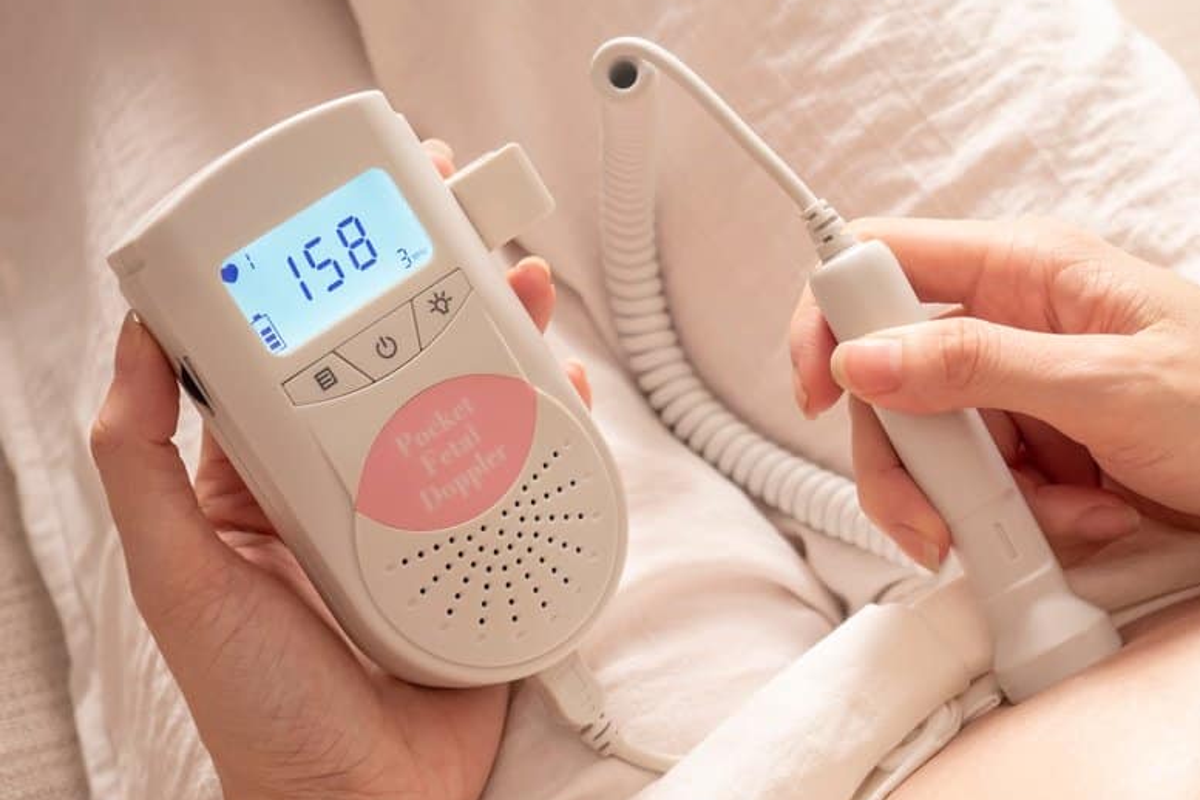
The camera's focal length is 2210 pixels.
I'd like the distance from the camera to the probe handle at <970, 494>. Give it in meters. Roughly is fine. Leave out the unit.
0.52

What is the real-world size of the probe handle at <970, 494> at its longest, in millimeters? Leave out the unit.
113

